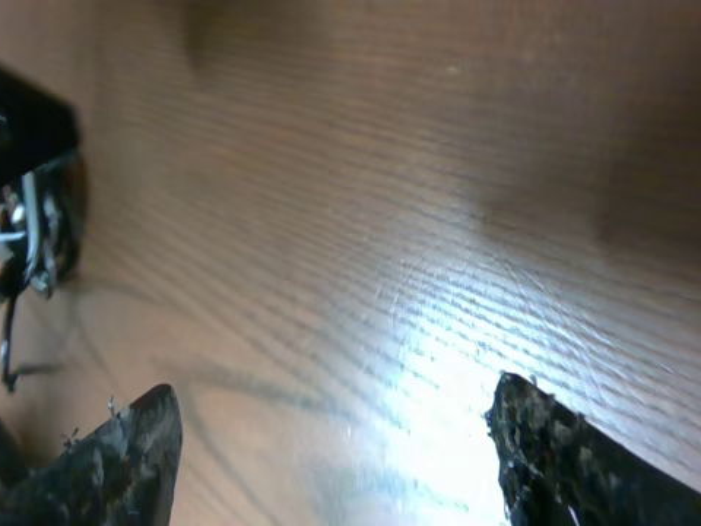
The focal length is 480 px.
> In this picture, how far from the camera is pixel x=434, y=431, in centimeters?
16.3
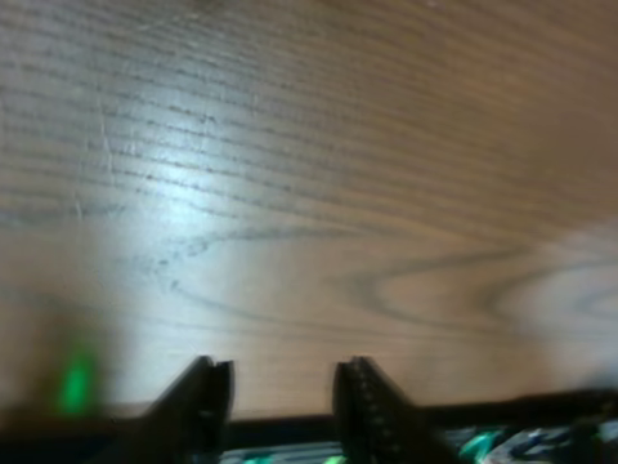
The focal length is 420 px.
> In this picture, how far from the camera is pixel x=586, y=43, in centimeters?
16.3
